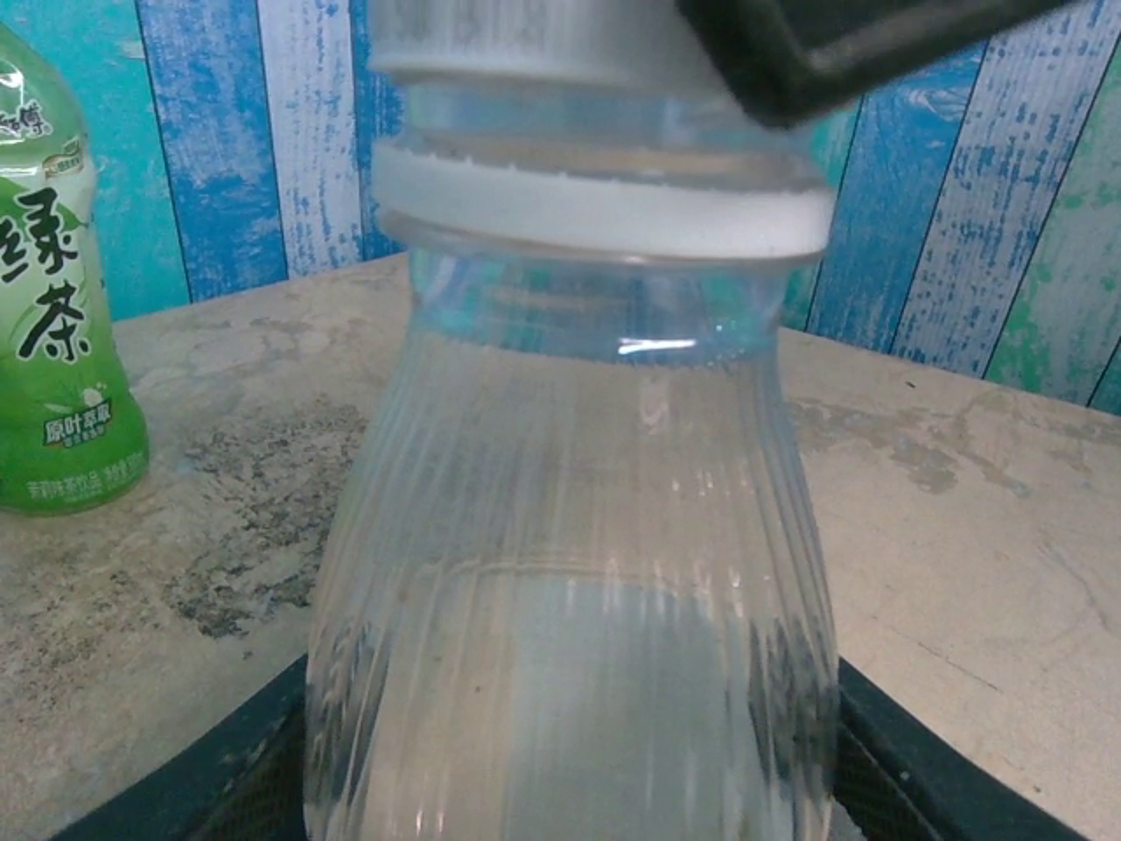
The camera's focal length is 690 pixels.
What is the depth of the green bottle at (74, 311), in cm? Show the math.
Physical size ≈ 16.9 cm
Edges: (74, 98), (74, 510)
Size in pixels = 510 - 98 = 412 px
Depth = focal length · physical size / size in pixels = 690 · 16.9 / 412 = 28.3 cm
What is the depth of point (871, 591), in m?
0.307
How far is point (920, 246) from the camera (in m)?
0.599
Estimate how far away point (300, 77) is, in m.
0.585
